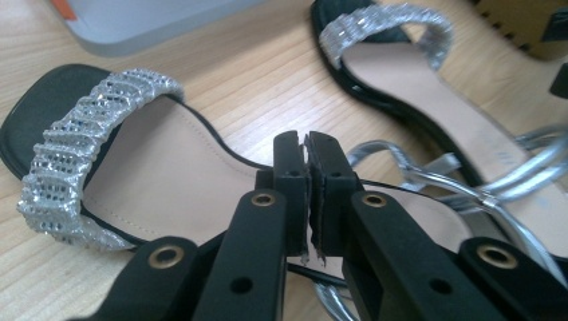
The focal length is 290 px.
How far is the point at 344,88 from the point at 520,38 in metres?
0.229

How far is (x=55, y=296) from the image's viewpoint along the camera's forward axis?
0.134 m

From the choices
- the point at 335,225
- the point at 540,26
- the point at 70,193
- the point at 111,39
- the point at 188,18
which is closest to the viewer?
the point at 335,225

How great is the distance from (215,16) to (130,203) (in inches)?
6.40

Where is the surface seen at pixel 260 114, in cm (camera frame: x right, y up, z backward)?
(-1.6, 3.2, -20.3)

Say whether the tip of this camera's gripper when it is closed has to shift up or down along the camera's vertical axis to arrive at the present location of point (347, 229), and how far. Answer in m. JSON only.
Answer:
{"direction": "down", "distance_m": 0.024}

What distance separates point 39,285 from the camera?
0.443ft

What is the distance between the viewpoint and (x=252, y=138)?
0.633 feet

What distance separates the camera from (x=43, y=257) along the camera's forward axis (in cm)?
14.0

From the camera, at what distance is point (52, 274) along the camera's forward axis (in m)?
0.138

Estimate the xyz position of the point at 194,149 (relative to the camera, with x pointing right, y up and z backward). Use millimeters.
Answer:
(-50, 7, -165)

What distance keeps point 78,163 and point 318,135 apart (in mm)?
98

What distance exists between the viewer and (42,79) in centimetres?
15.9

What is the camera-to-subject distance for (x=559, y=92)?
18.3 centimetres

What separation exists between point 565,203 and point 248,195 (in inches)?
6.97

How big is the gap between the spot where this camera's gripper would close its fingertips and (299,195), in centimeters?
2.7

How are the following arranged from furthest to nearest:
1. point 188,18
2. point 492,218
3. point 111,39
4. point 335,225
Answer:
point 188,18 > point 111,39 > point 492,218 > point 335,225

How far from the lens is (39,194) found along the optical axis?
0.377 feet

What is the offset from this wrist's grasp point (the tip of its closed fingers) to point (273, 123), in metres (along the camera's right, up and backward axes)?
(-0.012, 0.021, -0.094)

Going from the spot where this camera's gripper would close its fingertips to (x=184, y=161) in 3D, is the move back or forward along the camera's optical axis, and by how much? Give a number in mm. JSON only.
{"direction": "forward", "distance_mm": 53}

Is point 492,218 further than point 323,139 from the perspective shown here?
Yes

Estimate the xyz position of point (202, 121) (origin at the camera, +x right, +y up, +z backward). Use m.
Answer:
(-0.048, 0.024, -0.174)

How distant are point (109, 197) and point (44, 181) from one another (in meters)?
0.031

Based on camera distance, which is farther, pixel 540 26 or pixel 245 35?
pixel 540 26

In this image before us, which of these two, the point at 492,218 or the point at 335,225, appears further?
the point at 492,218

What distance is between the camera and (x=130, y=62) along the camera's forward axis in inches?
7.81

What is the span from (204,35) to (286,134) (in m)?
0.147
